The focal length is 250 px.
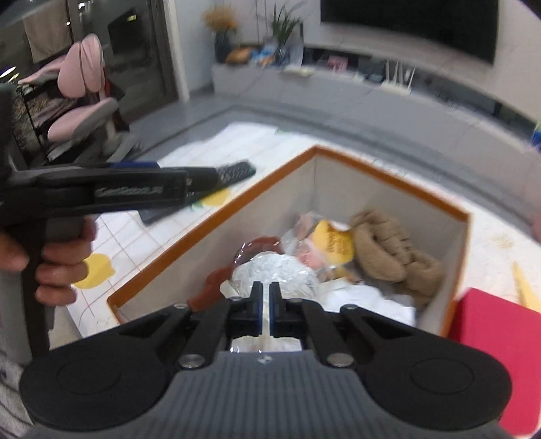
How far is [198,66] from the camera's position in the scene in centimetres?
205.2

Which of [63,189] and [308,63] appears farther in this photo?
[308,63]

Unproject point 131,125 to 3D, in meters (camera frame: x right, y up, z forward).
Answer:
(-1.208, 0.911, 1.887)

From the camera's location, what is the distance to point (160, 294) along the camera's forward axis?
208mm

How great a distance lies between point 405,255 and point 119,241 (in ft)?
1.334

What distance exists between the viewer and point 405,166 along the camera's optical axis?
1.180 m

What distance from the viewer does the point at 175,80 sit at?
2.040m

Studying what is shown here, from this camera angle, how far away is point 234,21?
5.681ft

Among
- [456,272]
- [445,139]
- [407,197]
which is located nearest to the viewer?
[456,272]

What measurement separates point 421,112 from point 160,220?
59.83 inches

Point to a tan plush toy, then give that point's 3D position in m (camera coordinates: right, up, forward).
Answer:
(394, 244), at (0.126, -0.018, 0.229)

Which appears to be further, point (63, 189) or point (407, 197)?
point (407, 197)

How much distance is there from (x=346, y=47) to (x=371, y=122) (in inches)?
24.32

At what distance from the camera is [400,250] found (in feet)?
0.751

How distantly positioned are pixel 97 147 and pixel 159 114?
2.535 ft

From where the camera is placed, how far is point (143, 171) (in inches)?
4.76

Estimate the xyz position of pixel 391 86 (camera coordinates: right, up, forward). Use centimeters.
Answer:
(78.8, 89.3, 128.2)

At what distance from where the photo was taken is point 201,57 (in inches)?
79.17
